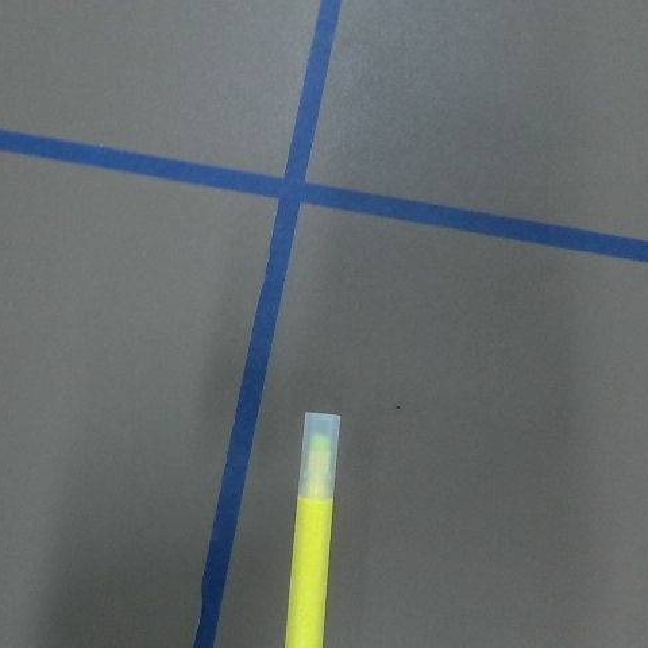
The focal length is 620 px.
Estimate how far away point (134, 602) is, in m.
0.27
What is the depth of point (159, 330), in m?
0.28
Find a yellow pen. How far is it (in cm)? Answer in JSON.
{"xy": [311, 559], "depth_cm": 26.7}
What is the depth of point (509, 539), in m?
0.27
